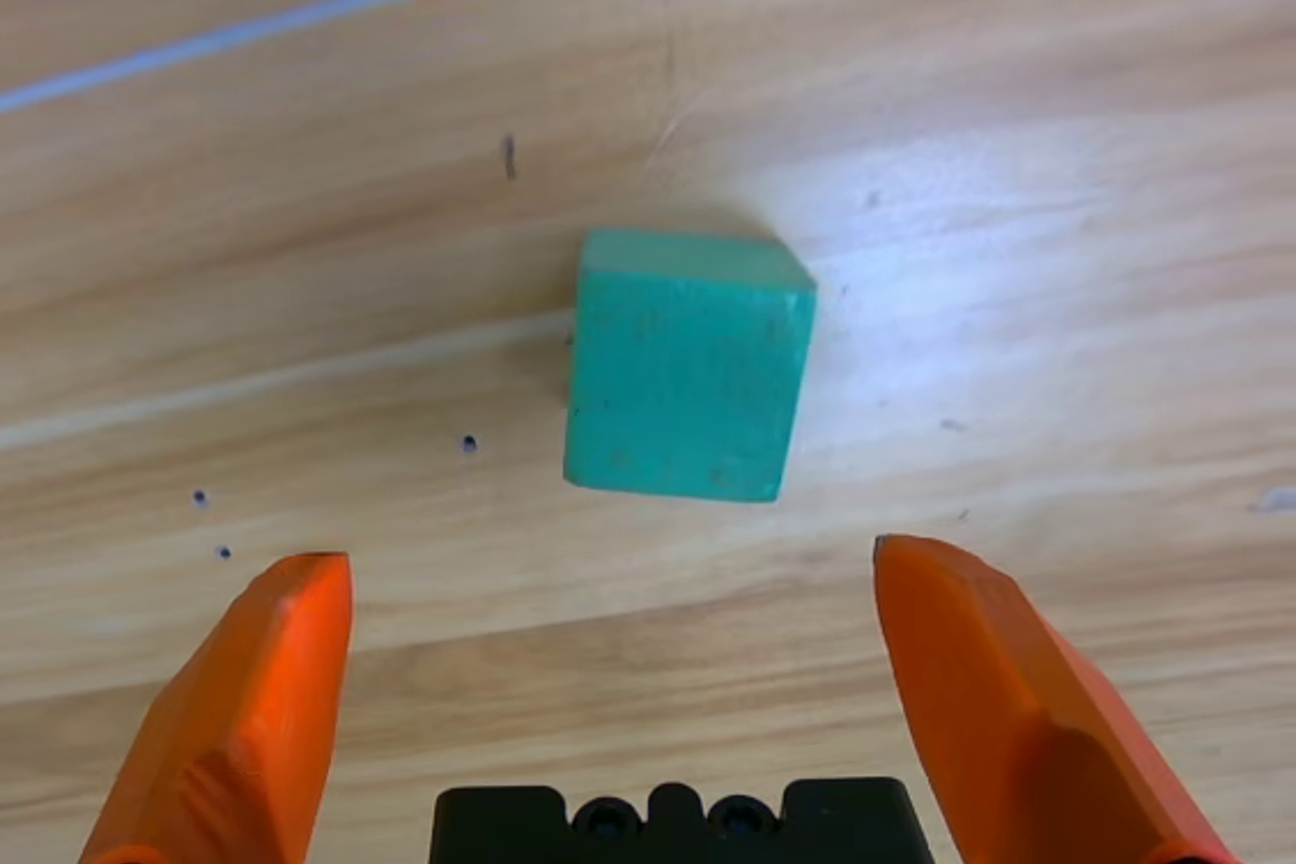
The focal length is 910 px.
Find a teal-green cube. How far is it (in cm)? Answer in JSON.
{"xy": [690, 322], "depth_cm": 15.2}
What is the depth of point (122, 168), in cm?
18.7
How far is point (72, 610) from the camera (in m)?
0.24
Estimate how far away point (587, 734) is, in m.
0.25
